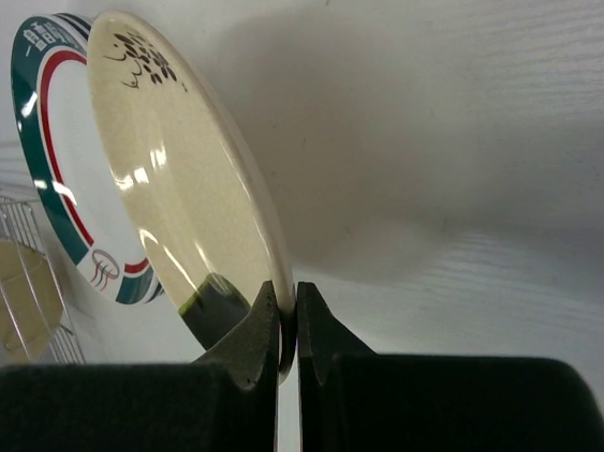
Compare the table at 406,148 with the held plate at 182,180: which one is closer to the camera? table
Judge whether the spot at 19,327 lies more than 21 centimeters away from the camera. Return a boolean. true
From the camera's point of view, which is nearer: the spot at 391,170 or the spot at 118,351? spot at 391,170
